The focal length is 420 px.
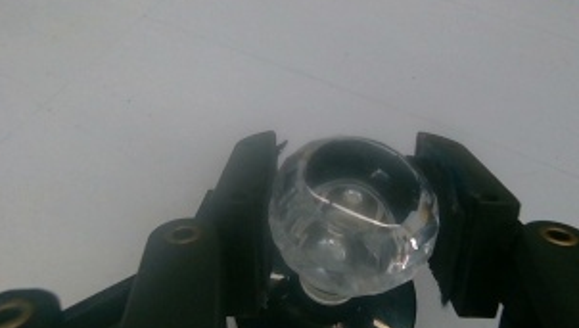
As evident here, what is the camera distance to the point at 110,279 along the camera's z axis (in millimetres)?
142

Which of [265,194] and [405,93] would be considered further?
[405,93]

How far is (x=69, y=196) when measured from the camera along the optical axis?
0.520ft

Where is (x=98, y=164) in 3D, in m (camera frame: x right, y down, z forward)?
(-0.075, 0.000, 0.168)

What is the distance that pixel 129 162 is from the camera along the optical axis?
0.553ft

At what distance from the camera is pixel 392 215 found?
0.084 m

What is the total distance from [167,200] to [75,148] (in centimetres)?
4.6

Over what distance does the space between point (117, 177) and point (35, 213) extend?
3.0 centimetres

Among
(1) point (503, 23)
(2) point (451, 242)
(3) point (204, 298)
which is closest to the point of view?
(3) point (204, 298)

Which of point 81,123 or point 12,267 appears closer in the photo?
point 12,267

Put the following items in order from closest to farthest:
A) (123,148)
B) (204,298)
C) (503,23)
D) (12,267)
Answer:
1. (204,298)
2. (12,267)
3. (123,148)
4. (503,23)

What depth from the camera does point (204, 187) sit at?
0.164 meters

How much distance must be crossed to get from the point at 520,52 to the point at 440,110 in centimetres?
7.3

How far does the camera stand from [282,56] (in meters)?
0.209

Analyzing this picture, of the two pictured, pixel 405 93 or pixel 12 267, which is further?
pixel 405 93

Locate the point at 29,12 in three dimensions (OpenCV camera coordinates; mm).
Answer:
(-132, -77, 217)

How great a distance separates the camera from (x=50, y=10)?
0.716 feet

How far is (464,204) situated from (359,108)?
0.119 metres

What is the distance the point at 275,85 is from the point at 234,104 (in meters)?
0.022

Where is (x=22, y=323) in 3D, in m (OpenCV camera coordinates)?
(-0.036, 0.022, 0.059)

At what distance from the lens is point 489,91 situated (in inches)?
8.05

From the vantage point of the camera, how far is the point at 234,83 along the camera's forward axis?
0.197 metres

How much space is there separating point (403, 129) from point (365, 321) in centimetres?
10.8
